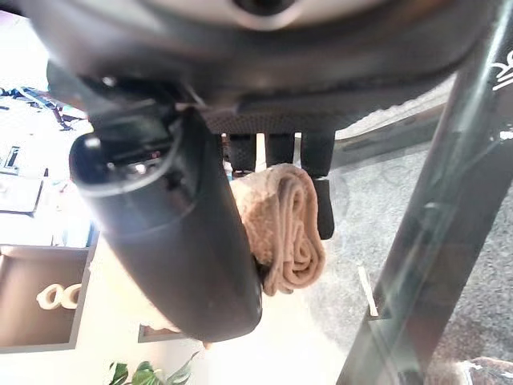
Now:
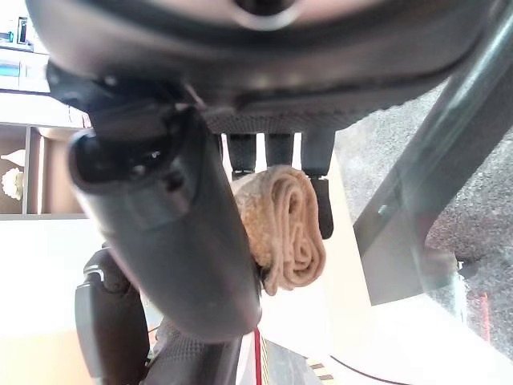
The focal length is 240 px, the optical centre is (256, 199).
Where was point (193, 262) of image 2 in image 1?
on the gripper
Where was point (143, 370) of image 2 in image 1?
out of view
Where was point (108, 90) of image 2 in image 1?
on the gripper
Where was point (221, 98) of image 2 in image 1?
on the gripper
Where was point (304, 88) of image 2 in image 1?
on the gripper
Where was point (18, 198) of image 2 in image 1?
out of view
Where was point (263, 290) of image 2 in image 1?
on the gripper
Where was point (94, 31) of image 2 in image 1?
on the gripper
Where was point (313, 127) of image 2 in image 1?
on the gripper
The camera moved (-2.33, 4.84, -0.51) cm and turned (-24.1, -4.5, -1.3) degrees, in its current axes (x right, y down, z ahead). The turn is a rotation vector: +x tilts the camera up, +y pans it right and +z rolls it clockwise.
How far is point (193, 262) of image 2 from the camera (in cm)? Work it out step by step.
Match in image 1: it moves with the camera, so can't triangulate
Depth by eye ≈ 6.4 cm
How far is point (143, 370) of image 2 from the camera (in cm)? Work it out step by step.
Match in image 1: out of view, so can't triangulate
Depth by eye ≈ 18.1 cm
